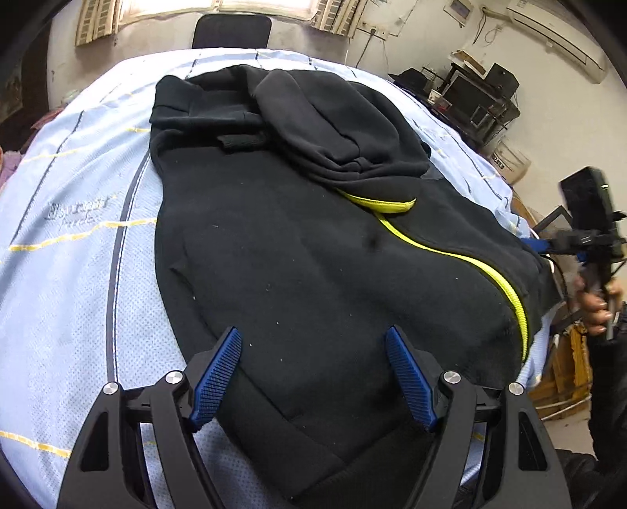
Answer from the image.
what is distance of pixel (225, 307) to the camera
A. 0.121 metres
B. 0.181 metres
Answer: A
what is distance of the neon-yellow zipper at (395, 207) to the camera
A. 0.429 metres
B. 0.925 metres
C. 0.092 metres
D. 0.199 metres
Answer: D
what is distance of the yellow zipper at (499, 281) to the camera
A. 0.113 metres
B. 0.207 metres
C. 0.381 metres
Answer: A
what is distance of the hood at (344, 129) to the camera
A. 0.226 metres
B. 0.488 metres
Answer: A
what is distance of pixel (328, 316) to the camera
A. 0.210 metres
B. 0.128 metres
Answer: B
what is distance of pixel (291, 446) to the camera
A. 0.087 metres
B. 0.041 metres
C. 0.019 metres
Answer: A
